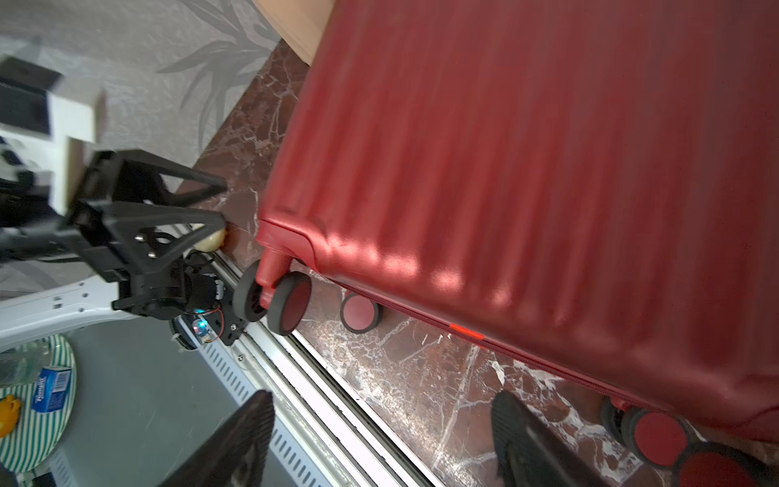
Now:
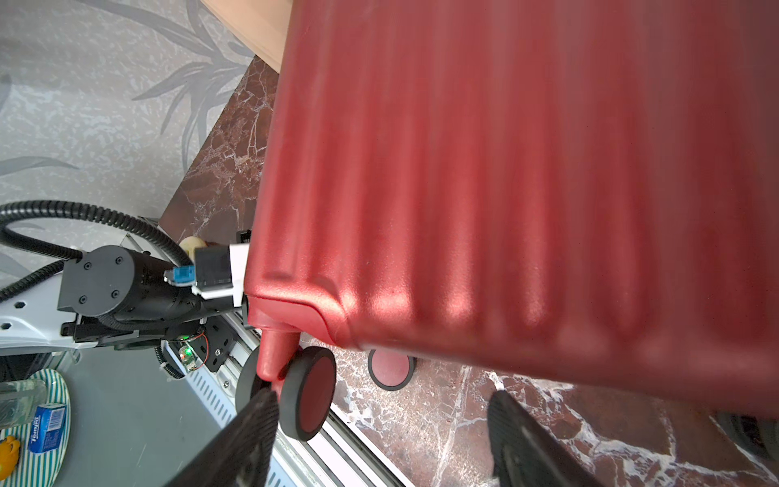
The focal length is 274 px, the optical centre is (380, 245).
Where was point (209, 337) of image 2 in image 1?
[225, 312]
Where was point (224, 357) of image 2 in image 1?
[238, 332]
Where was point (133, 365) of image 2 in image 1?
[144, 335]
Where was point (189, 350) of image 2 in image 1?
[203, 323]
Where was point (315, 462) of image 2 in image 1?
[325, 433]
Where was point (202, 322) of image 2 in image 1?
[218, 296]
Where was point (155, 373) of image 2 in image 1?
[166, 344]
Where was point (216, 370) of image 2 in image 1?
[230, 344]
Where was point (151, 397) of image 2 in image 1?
[161, 366]
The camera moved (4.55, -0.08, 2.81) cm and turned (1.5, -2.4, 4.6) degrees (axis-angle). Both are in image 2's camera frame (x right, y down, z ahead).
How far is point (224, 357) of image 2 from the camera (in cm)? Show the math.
In image 1: (238, 332)
Lens distortion: small
Without the rotation = (238, 332) rotated by (-1.5, 2.4, -4.6) degrees = (259, 349)
Shift in x = 259 - 224 = 35 px
Pixels from centre = 259 - 380 = -121 px
Depth = (focal length * move right - pixels from centre * move ahead) / shift = (274 * 4.55 - (-121) * 2.81) / 35 = (1246.7 - (-340.01)) / 35 = 1586.71 / 35 = 45.3 cm
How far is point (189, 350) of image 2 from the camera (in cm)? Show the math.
In image 1: (203, 323)
Lens distortion: small
Without the rotation = (203, 323) rotated by (-1.5, 2.4, -4.6) degrees = (224, 342)
Shift in x = 224 - 189 = 35 px
Pixels from centre = 224 - 380 = -156 px
Depth = (focal length * move right - pixels from centre * move ahead) / shift = (274 * 4.55 - (-156) * 2.81) / 35 = (1246.7 - (-438.36)) / 35 = 1685.06 / 35 = 48.1 cm
